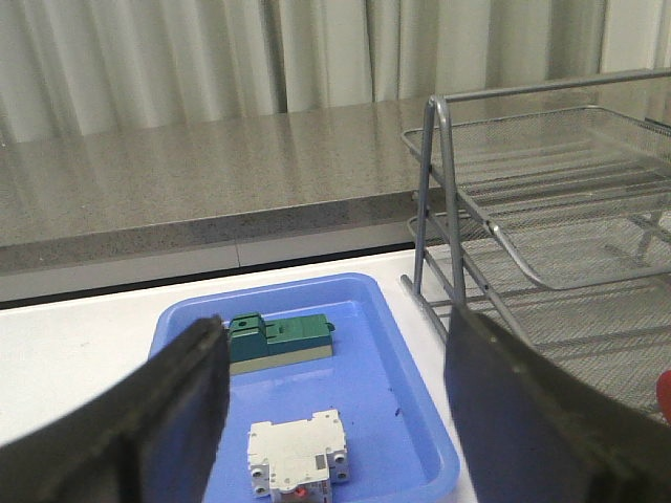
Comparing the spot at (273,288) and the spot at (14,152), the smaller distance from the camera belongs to the spot at (273,288).
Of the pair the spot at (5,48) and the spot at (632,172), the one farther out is the spot at (5,48).
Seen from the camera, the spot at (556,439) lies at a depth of 3 in.
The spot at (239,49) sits 46 in from the camera.
